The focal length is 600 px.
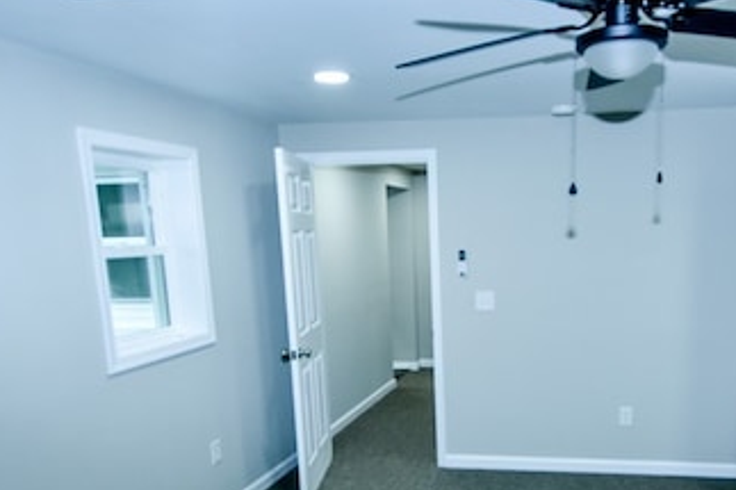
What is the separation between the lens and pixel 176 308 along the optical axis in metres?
3.49

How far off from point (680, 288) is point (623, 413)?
34.8 inches

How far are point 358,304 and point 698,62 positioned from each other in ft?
11.8

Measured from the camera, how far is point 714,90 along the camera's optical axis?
9.47ft

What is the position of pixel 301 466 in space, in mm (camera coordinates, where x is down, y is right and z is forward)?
(1294, -361, 3499)

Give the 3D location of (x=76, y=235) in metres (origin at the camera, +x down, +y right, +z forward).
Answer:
(0.00, -1.12, 2.75)

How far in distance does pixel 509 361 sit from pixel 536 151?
1343mm

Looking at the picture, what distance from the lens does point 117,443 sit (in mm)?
2835

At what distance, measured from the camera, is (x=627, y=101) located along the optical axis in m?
3.24

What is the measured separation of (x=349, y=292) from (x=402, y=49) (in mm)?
3088

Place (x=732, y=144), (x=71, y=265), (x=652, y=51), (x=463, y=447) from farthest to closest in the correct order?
(x=463, y=447)
(x=732, y=144)
(x=71, y=265)
(x=652, y=51)

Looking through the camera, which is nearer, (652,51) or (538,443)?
(652,51)

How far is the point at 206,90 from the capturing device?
336 centimetres

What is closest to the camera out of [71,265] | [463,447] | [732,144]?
[71,265]

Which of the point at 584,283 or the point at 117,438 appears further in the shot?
the point at 584,283

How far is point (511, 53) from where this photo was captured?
96.3 inches

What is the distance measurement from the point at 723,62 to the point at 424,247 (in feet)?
15.2

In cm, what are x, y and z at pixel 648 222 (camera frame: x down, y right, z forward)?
(-14, 171, 345)

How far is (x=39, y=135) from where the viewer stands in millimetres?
2662

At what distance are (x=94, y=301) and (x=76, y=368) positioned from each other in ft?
0.92

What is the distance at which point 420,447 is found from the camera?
4.35 m

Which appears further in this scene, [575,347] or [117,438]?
[575,347]

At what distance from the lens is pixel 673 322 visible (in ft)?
11.2
